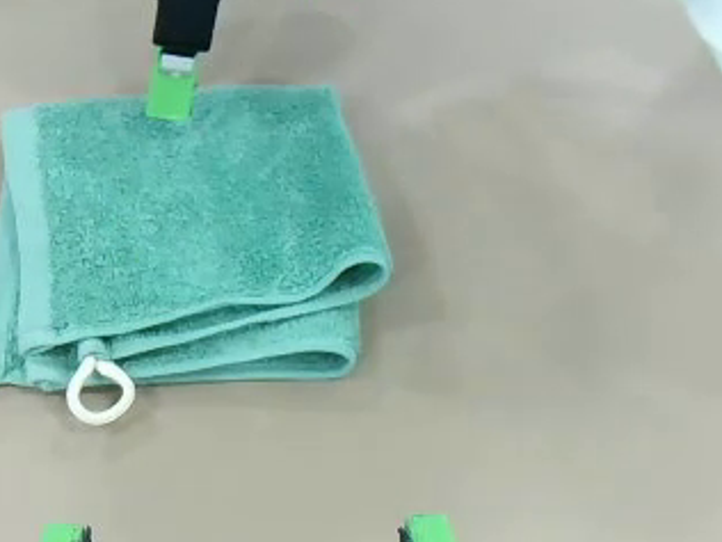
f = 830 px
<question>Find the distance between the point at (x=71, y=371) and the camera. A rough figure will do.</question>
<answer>approximately 35 centimeters</answer>
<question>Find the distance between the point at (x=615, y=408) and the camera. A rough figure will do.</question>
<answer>approximately 38 centimeters</answer>
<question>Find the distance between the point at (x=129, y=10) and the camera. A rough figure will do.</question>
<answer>approximately 55 centimeters</answer>
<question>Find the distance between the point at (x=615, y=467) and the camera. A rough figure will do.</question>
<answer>approximately 36 centimeters</answer>
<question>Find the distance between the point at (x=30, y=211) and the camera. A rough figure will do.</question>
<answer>approximately 39 centimeters</answer>
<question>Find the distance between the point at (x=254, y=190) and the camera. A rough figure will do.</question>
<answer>approximately 42 centimeters</answer>
